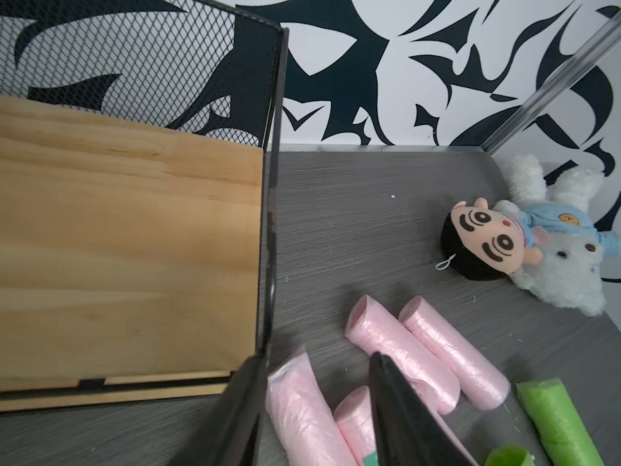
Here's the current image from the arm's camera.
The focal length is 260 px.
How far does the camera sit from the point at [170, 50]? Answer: The point at [170, 50] sits about 0.311 m away.
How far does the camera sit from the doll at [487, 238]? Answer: The doll at [487, 238] sits about 0.380 m away.
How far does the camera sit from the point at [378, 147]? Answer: The point at [378, 147] sits about 0.571 m away.
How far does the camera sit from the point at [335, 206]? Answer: The point at [335, 206] sits about 0.433 m away.
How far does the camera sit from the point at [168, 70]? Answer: The point at [168, 70] sits about 0.327 m away.
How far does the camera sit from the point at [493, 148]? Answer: The point at [493, 148] sits about 0.715 m away.
